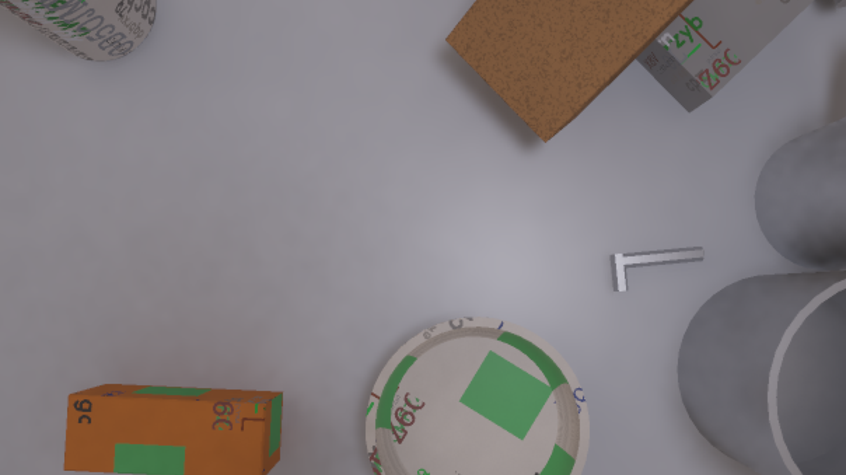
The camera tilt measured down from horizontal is 86 degrees.
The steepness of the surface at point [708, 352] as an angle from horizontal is 90 degrees.
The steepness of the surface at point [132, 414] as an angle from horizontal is 0 degrees.
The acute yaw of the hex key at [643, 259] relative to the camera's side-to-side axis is 5 degrees.
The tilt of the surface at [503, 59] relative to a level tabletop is 38 degrees.
